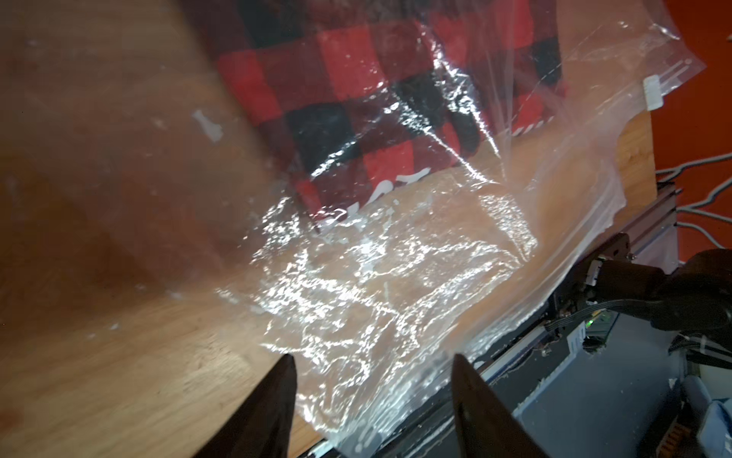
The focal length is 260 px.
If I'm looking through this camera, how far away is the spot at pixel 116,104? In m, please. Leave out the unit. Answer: 0.141
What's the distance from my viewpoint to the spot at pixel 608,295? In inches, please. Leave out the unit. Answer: 13.3
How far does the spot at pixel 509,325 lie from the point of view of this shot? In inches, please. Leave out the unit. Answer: 11.6
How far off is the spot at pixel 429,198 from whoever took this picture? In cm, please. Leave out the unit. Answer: 22.9
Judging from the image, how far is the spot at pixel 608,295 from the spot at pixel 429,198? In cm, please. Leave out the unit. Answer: 30.5
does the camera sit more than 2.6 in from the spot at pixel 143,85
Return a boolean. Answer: True
